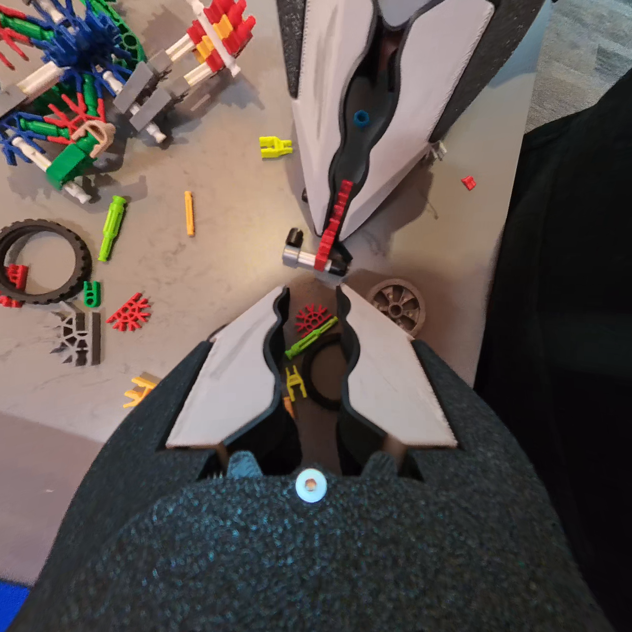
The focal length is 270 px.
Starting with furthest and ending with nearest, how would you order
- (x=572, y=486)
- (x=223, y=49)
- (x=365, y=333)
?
(x=223, y=49) → (x=572, y=486) → (x=365, y=333)

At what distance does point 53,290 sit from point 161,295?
50 mm

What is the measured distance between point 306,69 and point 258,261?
3.57 inches

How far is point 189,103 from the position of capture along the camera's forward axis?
0.530ft

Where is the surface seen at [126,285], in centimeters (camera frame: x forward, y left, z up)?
(15.0, 10.7, 1.7)

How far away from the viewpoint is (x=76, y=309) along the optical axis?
143 mm

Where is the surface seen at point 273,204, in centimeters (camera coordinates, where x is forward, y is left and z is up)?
(16.3, 2.6, 6.9)

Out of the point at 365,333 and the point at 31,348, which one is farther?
the point at 31,348

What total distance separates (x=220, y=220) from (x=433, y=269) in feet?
0.451

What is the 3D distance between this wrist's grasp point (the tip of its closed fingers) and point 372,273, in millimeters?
41

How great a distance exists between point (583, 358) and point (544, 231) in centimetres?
7.4

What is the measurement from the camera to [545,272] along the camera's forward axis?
14.1cm

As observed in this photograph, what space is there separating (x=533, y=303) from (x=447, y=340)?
48 millimetres

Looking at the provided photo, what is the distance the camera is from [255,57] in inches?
6.63

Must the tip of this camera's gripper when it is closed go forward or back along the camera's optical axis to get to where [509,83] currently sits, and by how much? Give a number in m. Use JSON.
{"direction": "forward", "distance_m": 0.037}

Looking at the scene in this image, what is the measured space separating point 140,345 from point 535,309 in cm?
21.7

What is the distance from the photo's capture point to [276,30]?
171mm

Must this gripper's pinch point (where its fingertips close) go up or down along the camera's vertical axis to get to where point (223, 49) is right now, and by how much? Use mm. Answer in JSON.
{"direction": "up", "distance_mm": 125}

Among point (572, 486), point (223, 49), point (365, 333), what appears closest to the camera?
point (365, 333)

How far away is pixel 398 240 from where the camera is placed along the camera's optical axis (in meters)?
0.171

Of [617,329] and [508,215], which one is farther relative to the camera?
[508,215]

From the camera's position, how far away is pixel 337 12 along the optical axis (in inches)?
3.77

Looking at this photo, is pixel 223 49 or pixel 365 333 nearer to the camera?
pixel 365 333

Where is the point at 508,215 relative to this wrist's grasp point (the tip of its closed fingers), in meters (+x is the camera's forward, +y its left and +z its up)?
(0.032, -0.133, 0.054)

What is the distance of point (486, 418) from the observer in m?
0.068

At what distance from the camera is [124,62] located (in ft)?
0.492

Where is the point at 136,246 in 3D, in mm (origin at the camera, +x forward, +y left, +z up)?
(152, 103, 40)
